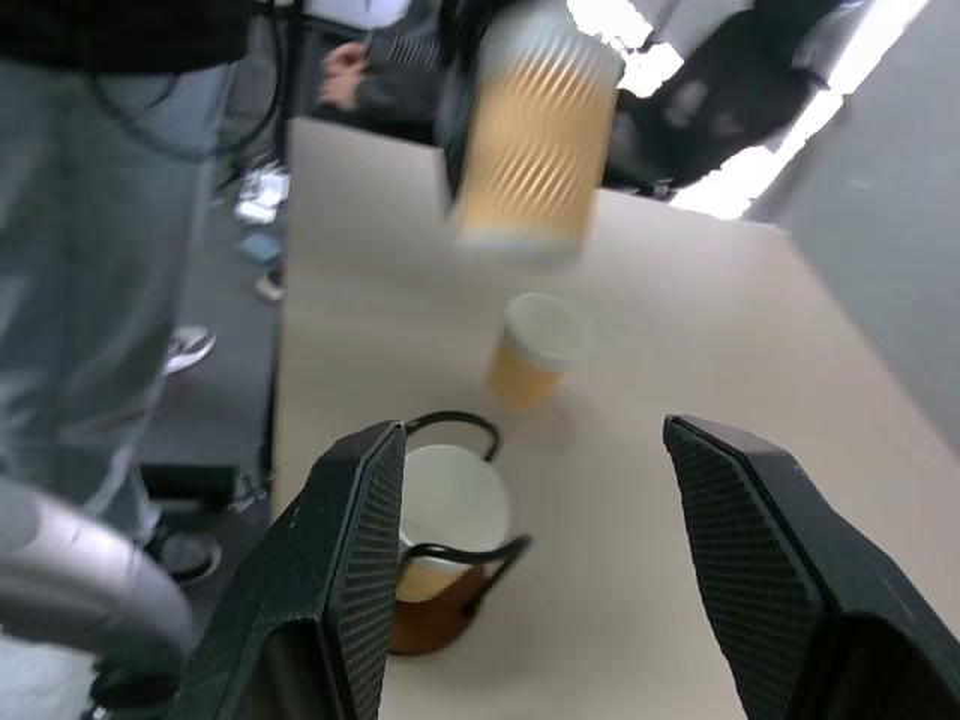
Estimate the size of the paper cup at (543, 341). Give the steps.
Actual size ≈ 9.9 cm
Edges: (524, 410), (556, 297)
Size in the image = √((556 − 524)² + (410 − 297)²) = 117 px
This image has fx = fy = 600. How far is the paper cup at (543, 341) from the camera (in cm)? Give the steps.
Distance from the camera = focal length × actual size / size in the image = 600 × 9.9 / 117 = 50.8 cm
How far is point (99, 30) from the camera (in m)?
0.45
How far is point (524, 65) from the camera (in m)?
0.21
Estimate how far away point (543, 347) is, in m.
0.47
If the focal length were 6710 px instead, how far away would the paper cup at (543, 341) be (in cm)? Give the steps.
Distance from the camera = focal length × actual size / size in the image = 6710 × 9.9 / 117 = 567.8 cm
